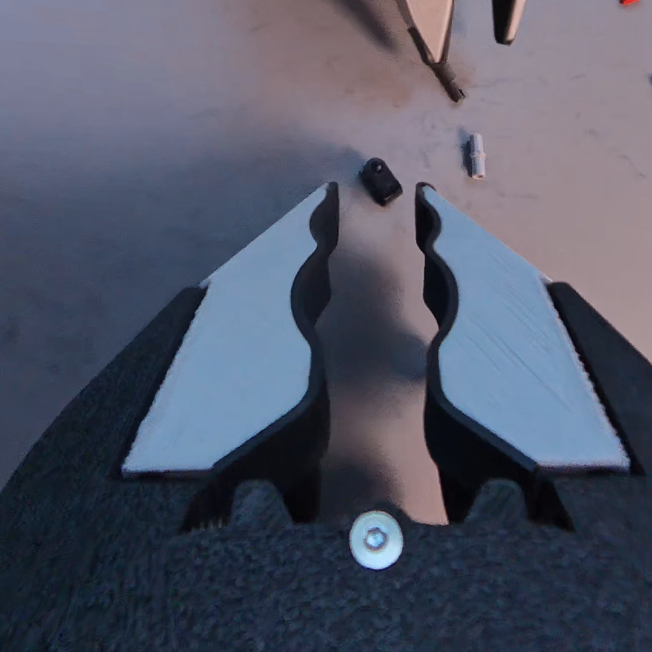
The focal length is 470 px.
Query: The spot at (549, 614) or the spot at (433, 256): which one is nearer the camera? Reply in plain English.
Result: Of the spot at (549, 614) and the spot at (433, 256), the lower depth value goes to the spot at (549, 614).
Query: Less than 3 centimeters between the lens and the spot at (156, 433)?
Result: No
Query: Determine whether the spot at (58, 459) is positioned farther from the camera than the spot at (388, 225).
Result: No
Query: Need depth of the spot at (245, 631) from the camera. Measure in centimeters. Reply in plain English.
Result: The spot at (245, 631) sits 5.3 centimeters from the camera.
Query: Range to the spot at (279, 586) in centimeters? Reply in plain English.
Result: Judging by eye, the spot at (279, 586) is 5.5 centimeters from the camera.
